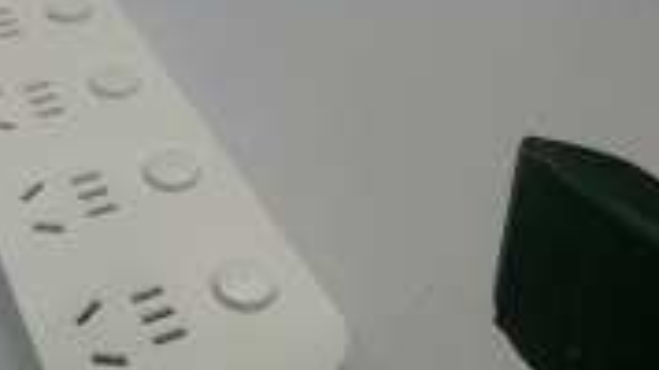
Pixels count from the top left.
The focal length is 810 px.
Question: Give the depth of the strip located at (120, 216) relative to the camera. Reply in plain English.
Answer: Depth: 200 millimetres.

Question: please estimate depth for the surface at (275, 149)
Reply in plain English.
Answer: 272 millimetres from the camera.

Question: Does the gap between the lens and the surface at (38, 238) exceed 300 millimetres? Answer yes or no.
Answer: No

Question: Say the depth of the surface at (9, 79). Reply in plain English.
Answer: Its depth is about 232 millimetres.

Question: Distance of the strip located at (120, 216) relative to the surface at (357, 338)? Reply in plain English.
Answer: roughly 72 millimetres

Question: distance camera the surface at (357, 338)
Reply in plain English.
Answer: Estimated at 221 millimetres.

